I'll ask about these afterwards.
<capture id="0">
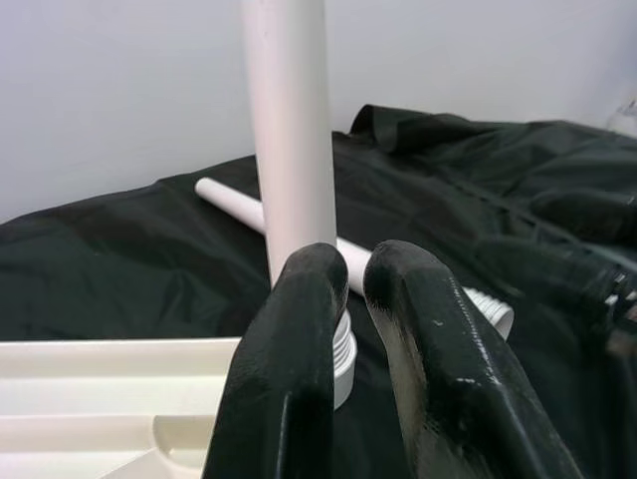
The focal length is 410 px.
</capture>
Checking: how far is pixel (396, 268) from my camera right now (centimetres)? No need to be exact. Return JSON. {"answer_cm": 8}
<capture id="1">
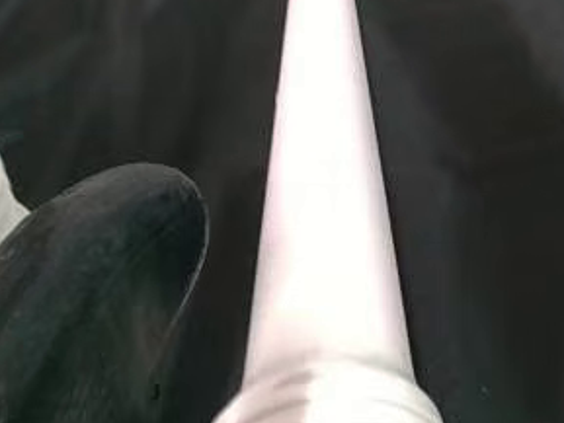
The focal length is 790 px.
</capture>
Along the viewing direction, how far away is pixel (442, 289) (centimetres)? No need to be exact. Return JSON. {"answer_cm": 20}
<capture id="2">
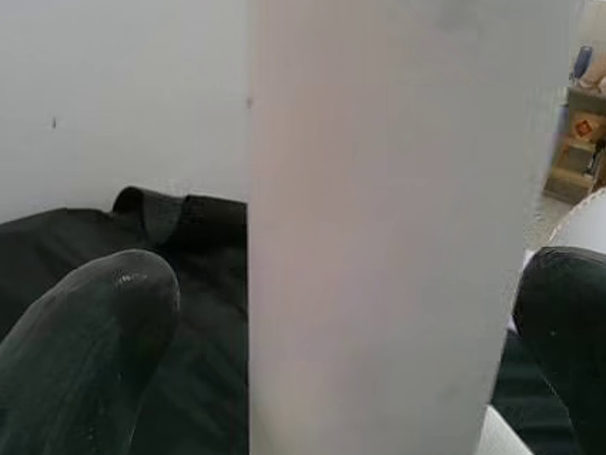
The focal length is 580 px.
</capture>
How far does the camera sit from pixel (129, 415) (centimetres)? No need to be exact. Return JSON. {"answer_cm": 8}
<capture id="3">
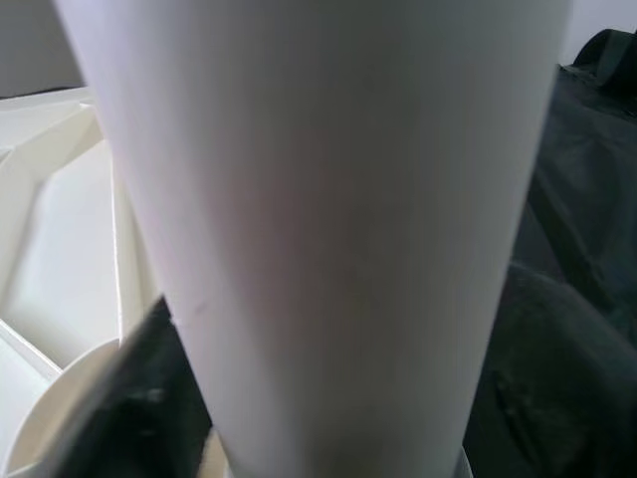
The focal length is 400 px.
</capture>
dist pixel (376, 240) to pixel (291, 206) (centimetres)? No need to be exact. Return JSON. {"answer_cm": 1}
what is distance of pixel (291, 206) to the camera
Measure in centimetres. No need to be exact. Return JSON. {"answer_cm": 5}
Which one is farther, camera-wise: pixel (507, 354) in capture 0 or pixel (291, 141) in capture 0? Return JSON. {"answer": "pixel (291, 141) in capture 0"}
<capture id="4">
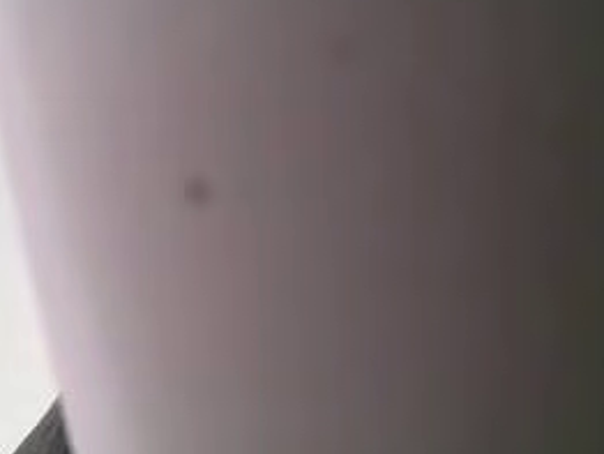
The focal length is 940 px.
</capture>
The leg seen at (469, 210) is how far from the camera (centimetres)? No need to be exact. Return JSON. {"answer_cm": 5}
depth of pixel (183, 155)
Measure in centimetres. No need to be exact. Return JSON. {"answer_cm": 5}
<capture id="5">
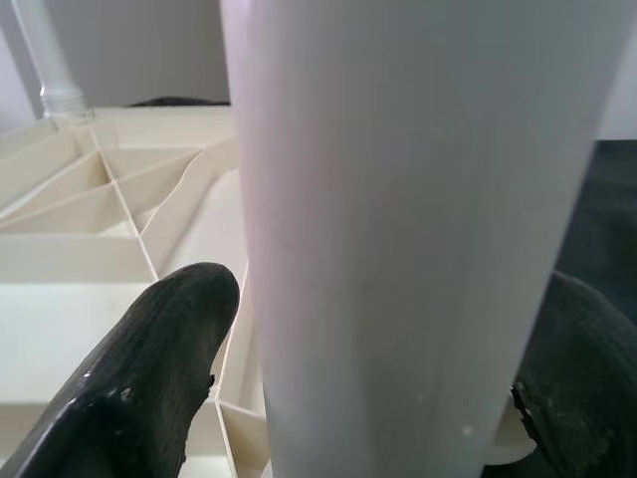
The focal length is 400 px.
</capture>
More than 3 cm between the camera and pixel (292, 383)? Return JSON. {"answer": true}
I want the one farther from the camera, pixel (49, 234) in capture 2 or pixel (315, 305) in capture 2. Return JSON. {"answer": "pixel (49, 234) in capture 2"}
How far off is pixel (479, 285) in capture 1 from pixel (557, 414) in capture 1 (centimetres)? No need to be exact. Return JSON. {"answer_cm": 4}
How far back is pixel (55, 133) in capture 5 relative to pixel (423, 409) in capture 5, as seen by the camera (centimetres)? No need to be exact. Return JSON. {"answer_cm": 36}
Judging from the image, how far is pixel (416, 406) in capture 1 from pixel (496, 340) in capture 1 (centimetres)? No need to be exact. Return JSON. {"answer_cm": 8}
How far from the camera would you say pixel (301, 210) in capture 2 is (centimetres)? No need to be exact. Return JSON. {"answer_cm": 7}
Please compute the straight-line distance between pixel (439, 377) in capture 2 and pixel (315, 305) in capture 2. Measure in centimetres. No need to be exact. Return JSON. {"answer_cm": 2}
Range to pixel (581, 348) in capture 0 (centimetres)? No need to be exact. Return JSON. {"answer_cm": 30}
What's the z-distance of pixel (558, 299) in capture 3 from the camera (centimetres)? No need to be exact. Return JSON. {"answer_cm": 6}
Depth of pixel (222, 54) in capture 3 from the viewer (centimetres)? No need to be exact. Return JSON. {"answer_cm": 4}
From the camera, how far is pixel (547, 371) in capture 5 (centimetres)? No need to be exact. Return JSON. {"answer_cm": 7}
